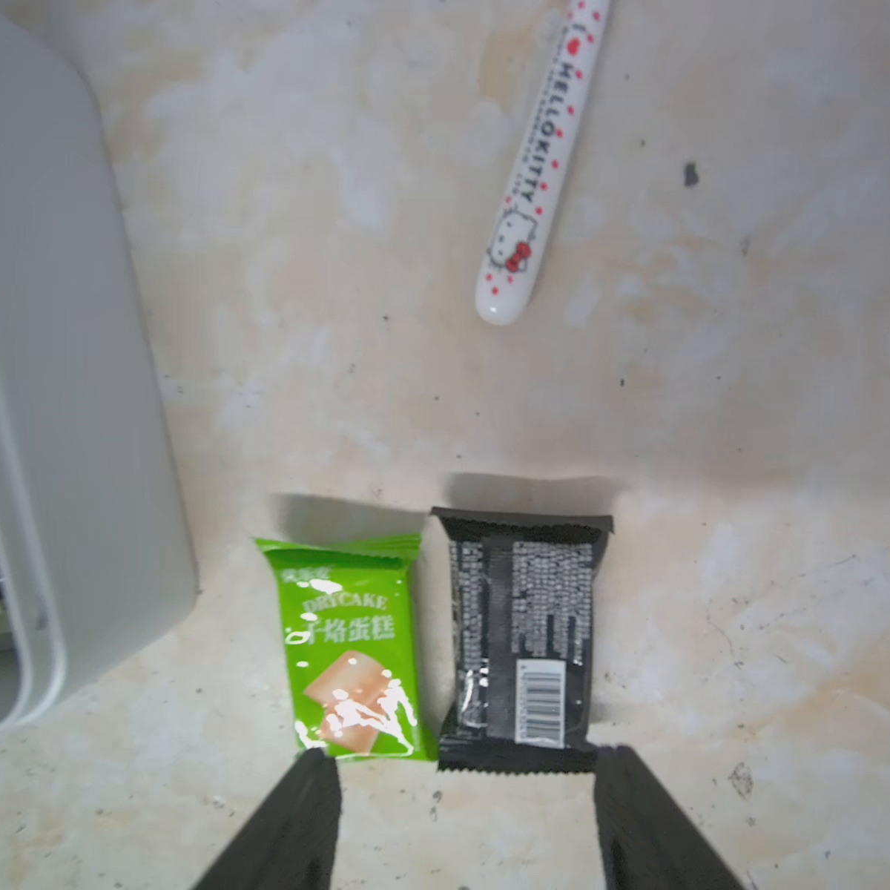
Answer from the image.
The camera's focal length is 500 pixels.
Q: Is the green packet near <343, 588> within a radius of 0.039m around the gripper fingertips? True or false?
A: False.
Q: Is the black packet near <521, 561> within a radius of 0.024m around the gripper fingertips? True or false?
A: False.
